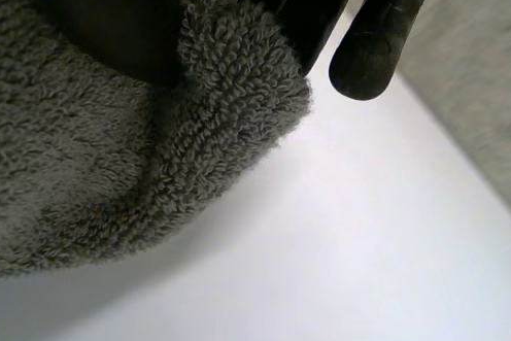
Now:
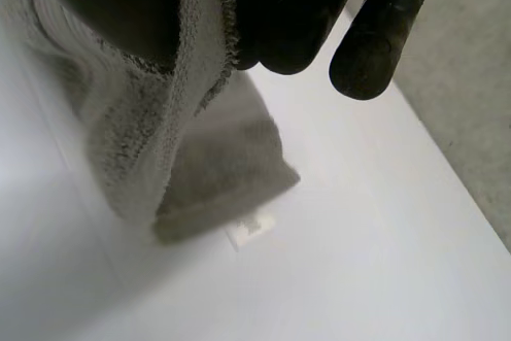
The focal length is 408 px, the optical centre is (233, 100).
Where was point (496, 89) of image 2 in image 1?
out of view
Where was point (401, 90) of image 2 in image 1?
[508, 207]
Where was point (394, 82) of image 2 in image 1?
[498, 198]
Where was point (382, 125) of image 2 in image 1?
[509, 260]
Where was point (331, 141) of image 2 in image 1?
[470, 295]
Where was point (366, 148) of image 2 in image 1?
[506, 299]
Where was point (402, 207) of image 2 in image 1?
out of view
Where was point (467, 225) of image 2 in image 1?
out of view
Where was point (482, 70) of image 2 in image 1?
out of view
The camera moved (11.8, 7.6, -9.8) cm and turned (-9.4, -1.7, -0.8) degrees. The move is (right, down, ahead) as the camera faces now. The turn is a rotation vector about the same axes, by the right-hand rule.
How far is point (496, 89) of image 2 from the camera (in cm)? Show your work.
In image 1: out of view, so can't triangulate
Estimated depth ≈ 55.9 cm
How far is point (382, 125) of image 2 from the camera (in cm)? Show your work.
In image 1: (509, 260)
Lens distortion: small
Corrected for the turn = (509, 260) rotated by (9.4, 1.7, 0.8) degrees = (511, 193)
Parallax in x = 511 − 382 = 129 px
Pixels from centre = 511 − 233 = 278 px
Depth = (focal length × move right − pixels from centre × move ahead) / parallax = (408 × 11.8 − 278 × (-9.8)) / 129 = (4814.4 − (-2724.4)) / 129 = 7538.8 / 129 = 58.4 cm
